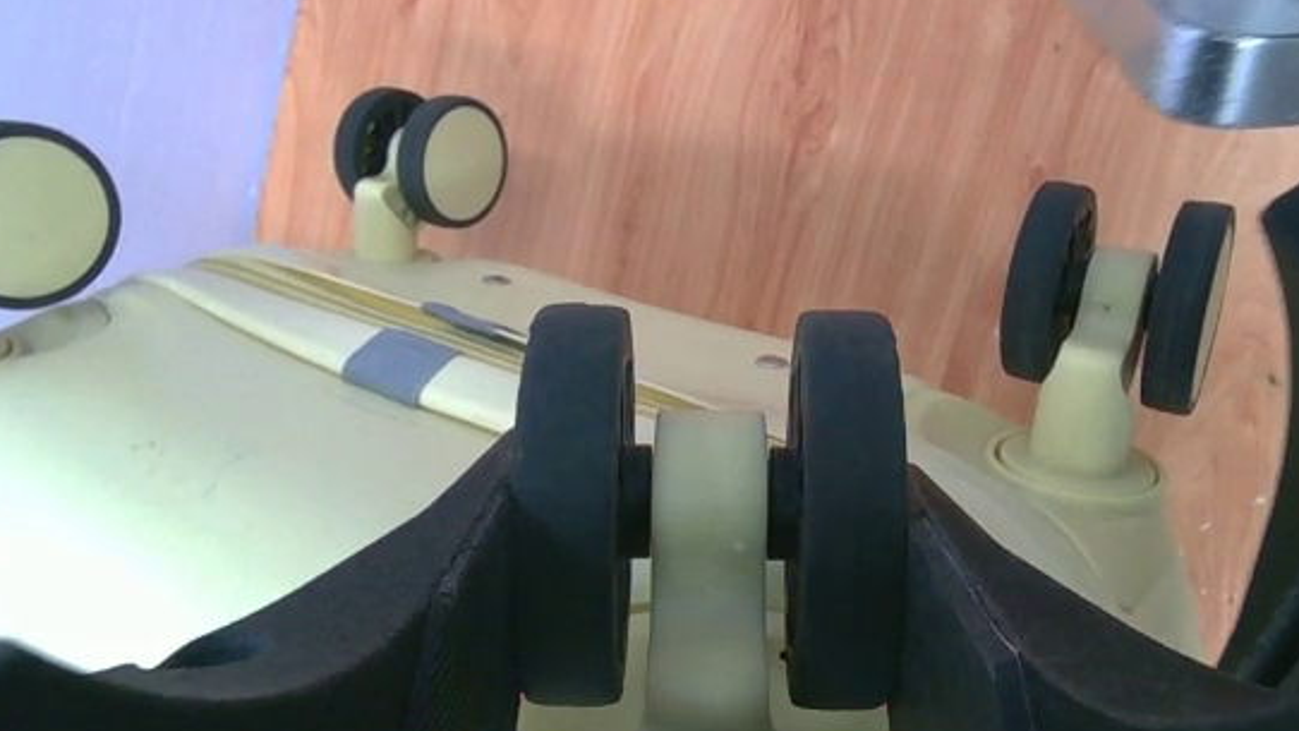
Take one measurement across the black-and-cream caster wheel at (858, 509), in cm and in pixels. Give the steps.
Actual size ≈ 1.2 cm
Endpoints: (796, 512), (909, 507)
Size in the image = sqrt((909 - 796)^2 + (512 - 507)^2) = 113 px
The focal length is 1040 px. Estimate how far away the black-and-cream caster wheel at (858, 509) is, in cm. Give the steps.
Distance = focal length * actual size / size in the image = 1040 * 1.2 / 113 = 11.0 cm
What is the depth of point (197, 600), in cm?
21.8
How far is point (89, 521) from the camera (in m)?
0.239
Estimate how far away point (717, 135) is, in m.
0.477
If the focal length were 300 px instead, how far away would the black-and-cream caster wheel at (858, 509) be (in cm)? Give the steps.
Distance = focal length * actual size / size in the image = 300 * 1.2 / 113 = 3.2 cm
